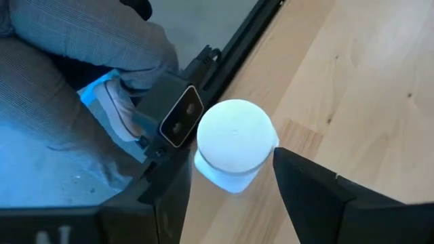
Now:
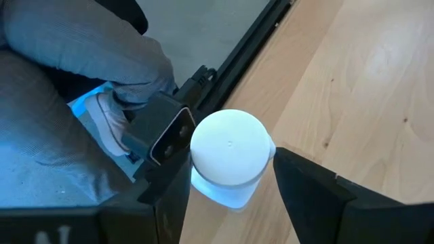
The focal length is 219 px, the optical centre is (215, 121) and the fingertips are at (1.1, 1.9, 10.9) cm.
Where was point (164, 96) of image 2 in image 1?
[170, 75]
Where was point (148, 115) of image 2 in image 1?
[156, 93]
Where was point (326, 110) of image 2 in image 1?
[330, 87]
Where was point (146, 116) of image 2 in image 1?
[153, 94]
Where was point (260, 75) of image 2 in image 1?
[264, 54]
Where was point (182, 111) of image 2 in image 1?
[188, 89]
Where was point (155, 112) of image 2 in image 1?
[162, 91]
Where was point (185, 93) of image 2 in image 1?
[190, 72]
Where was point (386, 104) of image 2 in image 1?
[391, 80]
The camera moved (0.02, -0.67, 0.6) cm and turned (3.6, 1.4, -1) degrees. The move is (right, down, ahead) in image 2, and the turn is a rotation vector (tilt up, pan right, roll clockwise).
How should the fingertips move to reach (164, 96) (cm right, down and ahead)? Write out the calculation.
Match in image 1: (170, 75)
Lens distortion: small
With the camera's turn undone = (170, 75) rotated by (-3.6, -1.4, 1) degrees = (166, 88)
Disparity in y = 88 − 96 = -8 px, too small to triangulate
Depth by eye ≈ 15.3 cm
Right of the camera = (x − centre x) × depth / focal length = (164 − 215) × 15.3 / 219 = -3.6 cm
Down from the camera = (y − centre y) × depth / focal length = (96 − 121) × 15.3 / 219 = -1.7 cm
From the fingertips = (right, down, depth) − fingertips = (-3.6, -1.7, 15.3) − (1.1, 1.9, 10.9) = (-4.7, -3.6, 4.4) cm
Is that point where the fingertips would close? no
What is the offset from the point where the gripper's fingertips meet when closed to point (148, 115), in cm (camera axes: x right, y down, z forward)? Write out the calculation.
Match in image 1: (156, 93)
Lens distortion: small
With the camera's turn undone = (156, 93) rotated by (-3.6, -1.4, 1) degrees = (151, 106)
Disparity in y = 106 − 115 = -9 px, too small to triangulate
Depth by eye ≈ 14.6 cm
Right of the camera = (x − centre x) × depth / focal length = (148 − 215) × 14.6 / 219 = -4.5 cm
Down from the camera = (y − centre y) × depth / focal length = (115 − 121) × 14.6 / 219 = -0.4 cm
From the fingertips = (right, down, depth) − fingertips = (-4.5, -0.4, 14.6) − (1.1, 1.9, 10.9) = (-5.6, -2.3, 3.7) cm
Is that point where the fingertips would close? no
